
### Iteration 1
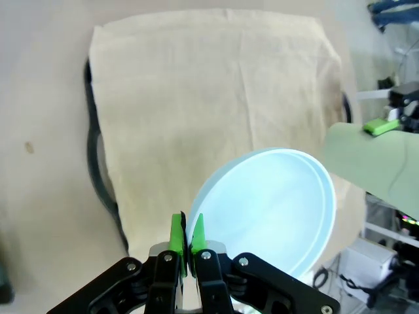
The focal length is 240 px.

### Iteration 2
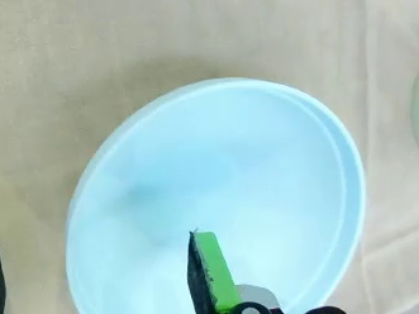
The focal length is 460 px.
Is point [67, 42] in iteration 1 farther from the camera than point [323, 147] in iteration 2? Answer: Yep
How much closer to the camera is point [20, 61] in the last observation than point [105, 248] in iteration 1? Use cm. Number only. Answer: 13.5
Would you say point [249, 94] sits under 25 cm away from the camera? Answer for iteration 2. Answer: Yep
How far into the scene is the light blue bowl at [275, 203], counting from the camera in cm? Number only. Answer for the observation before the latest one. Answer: 17.5
